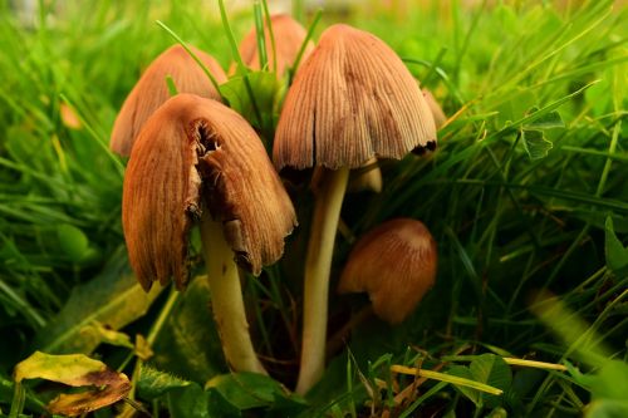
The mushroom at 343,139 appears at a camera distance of 7.4 in.
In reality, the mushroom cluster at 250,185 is 2.5 in wide.
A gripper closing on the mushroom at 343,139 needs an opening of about 1.3 in.
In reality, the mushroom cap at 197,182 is 1.4 in wide.
